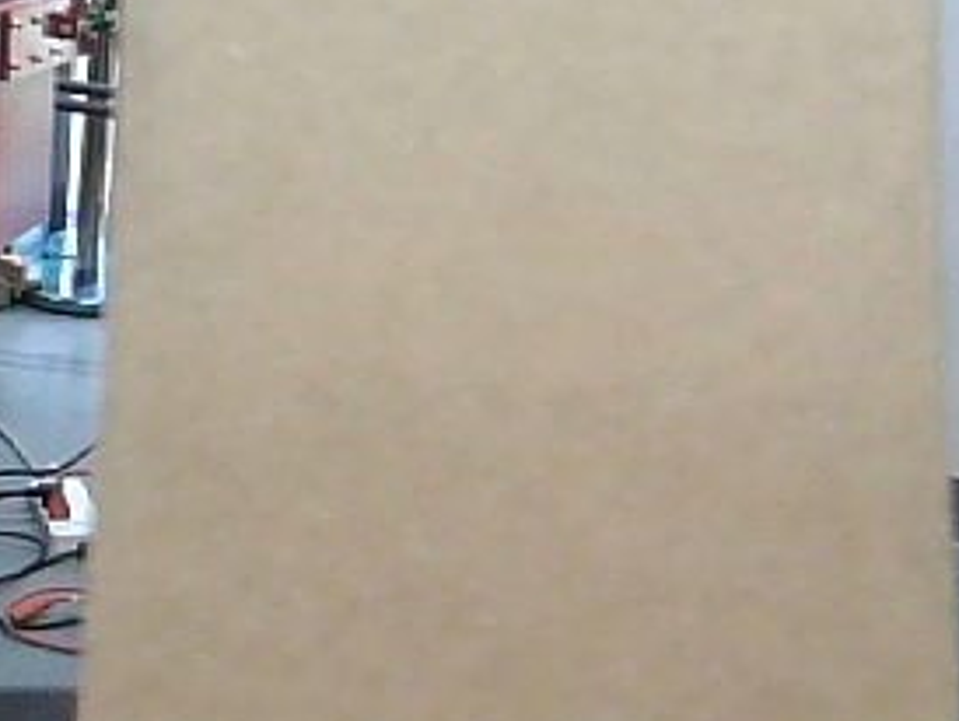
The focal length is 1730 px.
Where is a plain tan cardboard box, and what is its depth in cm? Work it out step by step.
Pixel: (516, 344)
Endpoints: (110, 378), (939, 378)
Size in the image = 939 − 110 = 829 px
Actual size ≈ 4.2 cm
Distance = focal length × actual size ÷ size in the image = 1730 × 4.2 ÷ 829 = 8.8 cm
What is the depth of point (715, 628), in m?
0.085
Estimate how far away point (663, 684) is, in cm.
8.5
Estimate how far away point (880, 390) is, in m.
0.087
